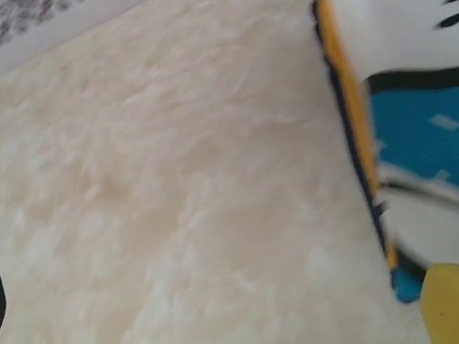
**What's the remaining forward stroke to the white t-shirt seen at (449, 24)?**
approximately 3.7 inches

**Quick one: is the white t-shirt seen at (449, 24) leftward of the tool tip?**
no

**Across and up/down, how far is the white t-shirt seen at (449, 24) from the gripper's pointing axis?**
right: 3.6 inches, then up: 1.4 inches

